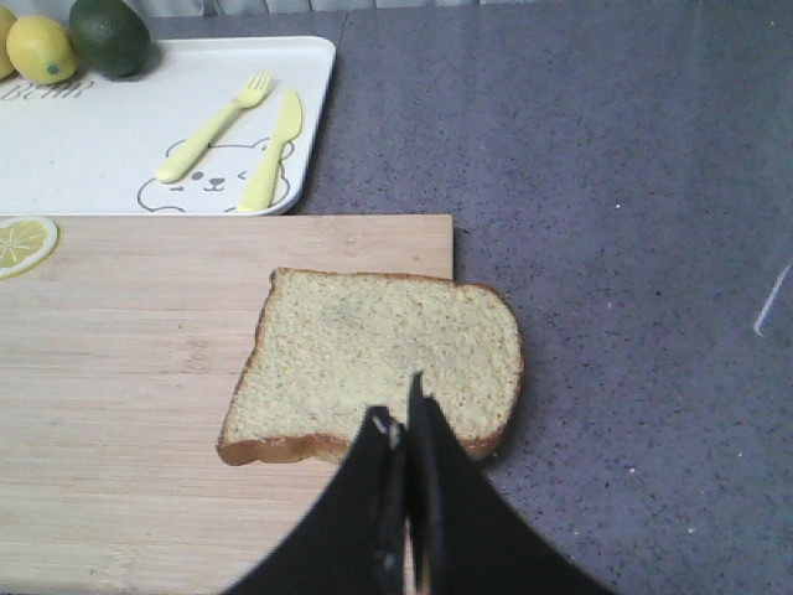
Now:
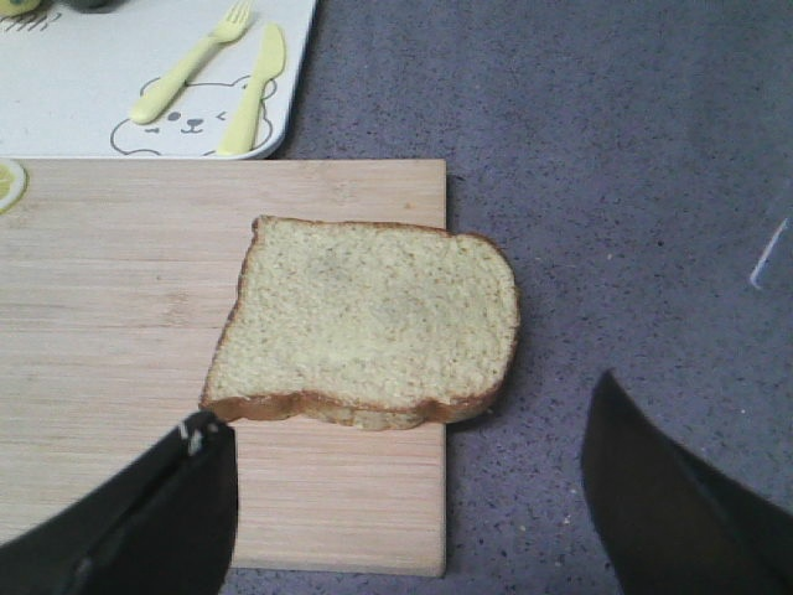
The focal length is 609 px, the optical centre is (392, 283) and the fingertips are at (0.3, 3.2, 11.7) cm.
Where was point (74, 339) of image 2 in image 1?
[99, 384]
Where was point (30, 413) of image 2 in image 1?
[54, 455]
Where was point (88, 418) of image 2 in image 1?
[109, 460]
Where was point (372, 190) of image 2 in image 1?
[383, 243]
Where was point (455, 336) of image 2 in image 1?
[461, 381]
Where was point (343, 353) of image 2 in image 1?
[355, 397]
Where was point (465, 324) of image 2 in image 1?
[470, 370]
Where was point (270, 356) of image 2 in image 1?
[285, 400]
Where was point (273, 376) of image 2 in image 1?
[287, 419]
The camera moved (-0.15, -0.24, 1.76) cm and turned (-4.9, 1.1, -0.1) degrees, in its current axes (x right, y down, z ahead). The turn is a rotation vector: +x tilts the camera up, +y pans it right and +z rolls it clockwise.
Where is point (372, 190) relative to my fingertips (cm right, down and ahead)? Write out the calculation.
Same point in image 1: (383, 243)
Lens distortion: small
With the camera's turn undone = (383, 243) rotated by (4.9, -1.1, 0.1) degrees = (371, 190)
Disparity in x = 371 - 372 = -1 px, too small to triangulate
Estimated depth ≈ 36.9 cm
Right of the camera = (x - centre x) · depth / focal length = (372 - 392) · 36.9 / 609 = -1.2 cm
Down from the camera = (y - centre y) · depth / focal length = (190 - 283) · 36.9 / 609 = -5.6 cm
Offset = (right, down, depth) - fingertips = (-1.2, -5.6, 36.9) - (0.3, 3.2, 11.7) = (-1.5, -8.8, 25.2) cm
Is that point where the fingertips would close? no
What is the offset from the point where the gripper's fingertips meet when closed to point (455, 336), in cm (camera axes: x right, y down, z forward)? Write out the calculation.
Same point in image 1: (461, 381)
Lens distortion: small
With the camera's turn undone = (461, 381) rotated by (4.9, -1.1, 0.1) degrees = (448, 328)
Disparity in y = 328 - 336 = -8 px, too small to triangulate
Estimated depth ≈ 28.2 cm
Right of the camera = (x - centre x) · depth / focal length = (455 - 392) · 28.2 / 609 = 2.9 cm
Down from the camera = (y - centre y) · depth / focal length = (336 - 283) · 28.2 / 609 = 2.5 cm
Offset = (right, down, depth) - fingertips = (2.9, 2.5, 28.2) - (0.3, 3.2, 11.7) = (2.6, -0.7, 16.5) cm
Is that point where the fingertips would close? no
